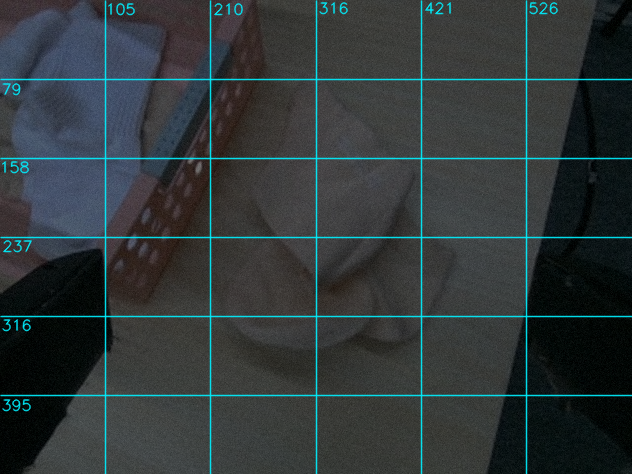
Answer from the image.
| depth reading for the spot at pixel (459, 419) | 23.0 centimetres |
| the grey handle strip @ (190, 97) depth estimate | 19.9 centimetres |
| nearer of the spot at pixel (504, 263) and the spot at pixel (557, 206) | the spot at pixel (504, 263) |
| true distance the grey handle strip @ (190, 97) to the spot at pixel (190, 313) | 12.3 centimetres |
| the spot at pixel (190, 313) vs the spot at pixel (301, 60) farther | the spot at pixel (301, 60) |
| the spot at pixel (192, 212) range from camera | 26.7 centimetres |
